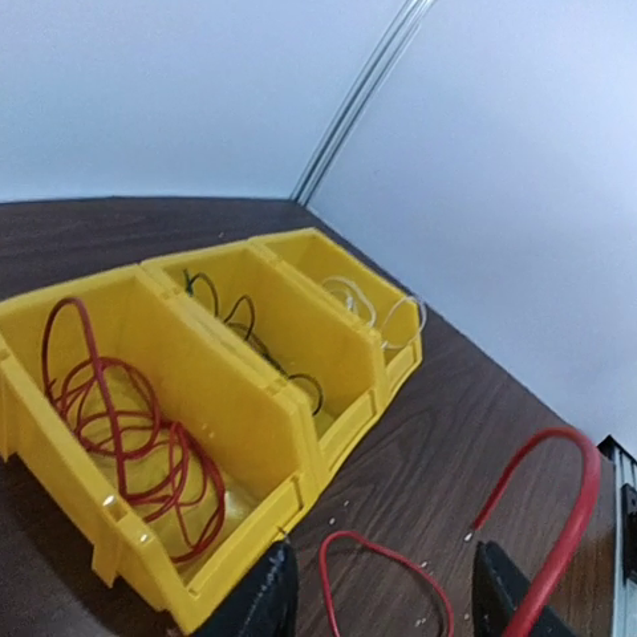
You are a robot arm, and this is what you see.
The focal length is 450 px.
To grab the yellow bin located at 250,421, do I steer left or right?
Left.

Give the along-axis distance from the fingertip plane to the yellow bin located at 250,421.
13.6 cm.

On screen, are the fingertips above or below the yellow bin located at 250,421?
Below.

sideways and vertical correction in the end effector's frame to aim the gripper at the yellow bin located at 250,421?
7.6 cm to the left, 6.0 cm down.

